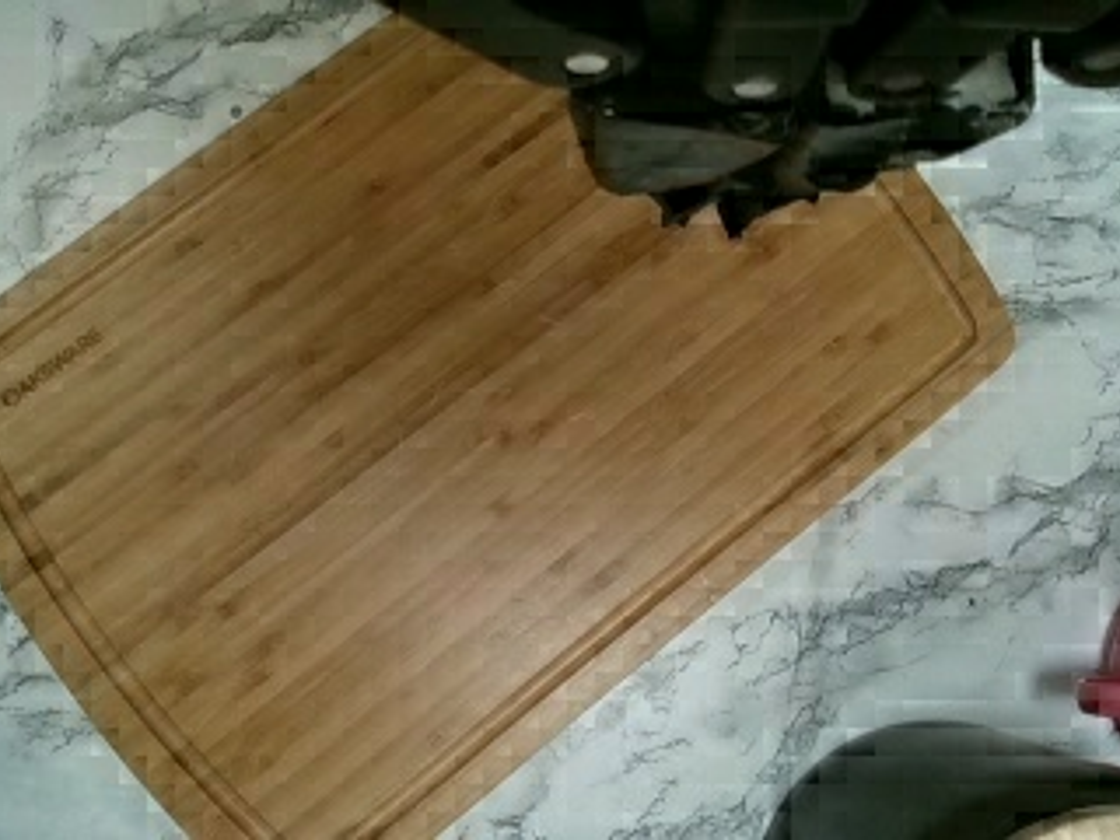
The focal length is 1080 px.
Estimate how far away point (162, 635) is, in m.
0.449
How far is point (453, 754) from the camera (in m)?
0.439
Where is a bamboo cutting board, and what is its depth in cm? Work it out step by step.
Position in the image: (456, 435)
Edge pixels: (260, 114), (654, 649)
Size in the image = √((654 - 260)² + (649 - 114)²) = 664 px
Actual size ≈ 29.3 cm
Distance = focal length · actual size / size in the image = 1080 · 29.3 / 664 = 47.7 cm
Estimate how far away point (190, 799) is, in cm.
43.8
